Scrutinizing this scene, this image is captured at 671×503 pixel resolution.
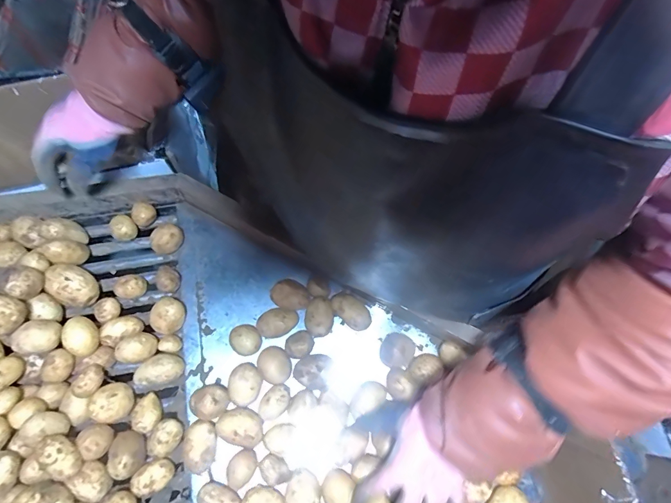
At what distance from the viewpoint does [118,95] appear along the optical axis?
0.390 metres

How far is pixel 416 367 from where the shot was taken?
49.5 cm

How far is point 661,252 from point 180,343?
1.741 ft

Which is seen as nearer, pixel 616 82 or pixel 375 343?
pixel 616 82

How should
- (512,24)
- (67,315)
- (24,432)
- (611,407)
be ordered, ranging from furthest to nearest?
(67,315) → (24,432) → (611,407) → (512,24)

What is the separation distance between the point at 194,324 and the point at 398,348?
0.975ft

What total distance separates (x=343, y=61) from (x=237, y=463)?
1.561 ft

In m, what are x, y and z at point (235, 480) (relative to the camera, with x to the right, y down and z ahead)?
(-0.122, 0.281, 0.446)

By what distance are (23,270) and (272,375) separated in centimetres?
34.9

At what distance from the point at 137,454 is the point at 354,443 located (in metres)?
0.259

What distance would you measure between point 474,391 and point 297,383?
23.8 cm

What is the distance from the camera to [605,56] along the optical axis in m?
0.126

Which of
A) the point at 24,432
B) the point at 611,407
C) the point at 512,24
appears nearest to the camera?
the point at 512,24

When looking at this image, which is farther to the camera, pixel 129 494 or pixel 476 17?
pixel 129 494

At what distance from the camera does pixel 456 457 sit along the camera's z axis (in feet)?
1.113

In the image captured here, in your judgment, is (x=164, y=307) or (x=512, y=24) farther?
(x=164, y=307)

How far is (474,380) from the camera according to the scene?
356 millimetres

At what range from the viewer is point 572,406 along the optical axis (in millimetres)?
300

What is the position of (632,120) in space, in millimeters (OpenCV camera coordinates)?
(105, -46, 129)

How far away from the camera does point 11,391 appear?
440 mm

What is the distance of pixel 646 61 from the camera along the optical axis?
0.121 meters

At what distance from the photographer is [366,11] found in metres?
0.152

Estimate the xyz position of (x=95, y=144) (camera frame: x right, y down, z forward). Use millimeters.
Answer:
(-279, -124, 423)
